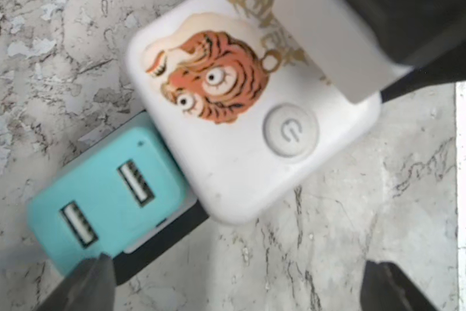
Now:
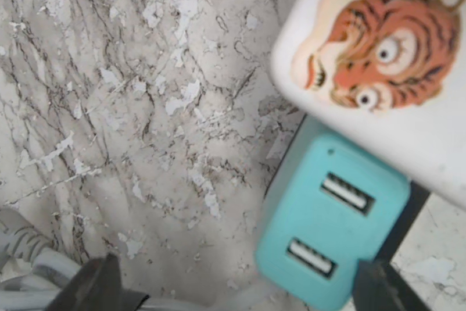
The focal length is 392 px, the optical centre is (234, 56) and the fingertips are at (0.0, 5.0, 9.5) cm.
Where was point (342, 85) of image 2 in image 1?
[173, 83]
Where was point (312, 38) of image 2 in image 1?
[169, 39]
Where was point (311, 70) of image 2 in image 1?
[157, 61]
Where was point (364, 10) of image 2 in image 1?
[213, 41]
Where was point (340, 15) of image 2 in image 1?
[197, 35]
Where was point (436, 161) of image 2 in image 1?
[209, 168]
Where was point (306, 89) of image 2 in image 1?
[146, 73]
